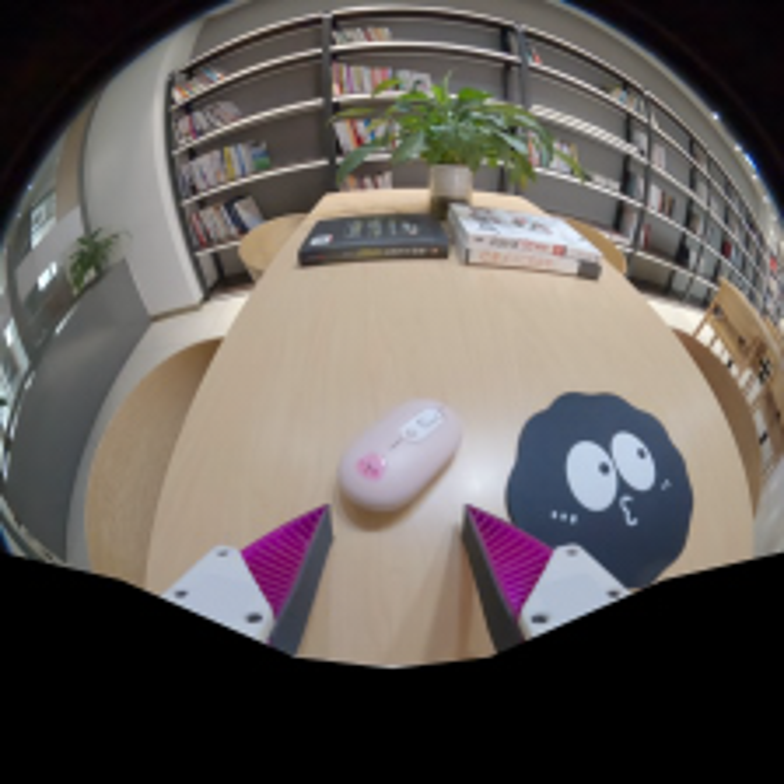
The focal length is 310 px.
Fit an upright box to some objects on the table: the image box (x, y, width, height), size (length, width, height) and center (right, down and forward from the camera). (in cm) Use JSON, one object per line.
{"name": "pink computer mouse", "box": [340, 399, 122, 112], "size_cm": [9.7, 5.2, 3.7], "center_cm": [0.8, 4.6, 21.5]}

